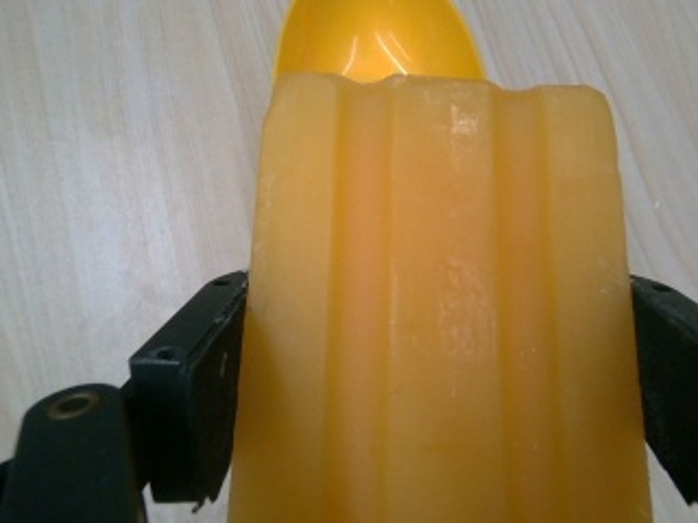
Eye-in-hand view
**Question:** Find the depth of pixel 129,351. Roughly is fine.
**Answer:** roughly 8 in

**Question:** Find the depth of pixel 27,404. Roughly is fine.
**Answer:** roughly 8 in

**Question:** Find the depth of pixel 489,421. Roughly is fine.
**Answer:** roughly 3 in

**Question:** Find the depth of pixel 585,321. Roughly is fine.
**Answer:** roughly 3 in

